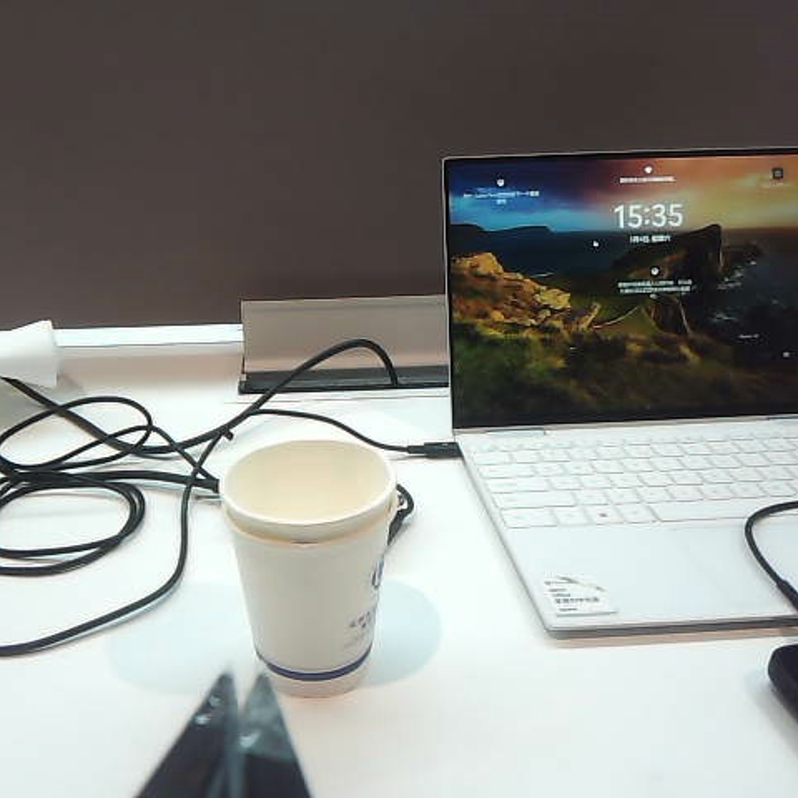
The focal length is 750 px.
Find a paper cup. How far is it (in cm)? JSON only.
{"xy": [308, 557], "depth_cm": 28.7}
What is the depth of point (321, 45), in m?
0.641
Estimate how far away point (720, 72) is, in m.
0.660
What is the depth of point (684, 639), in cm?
35.5
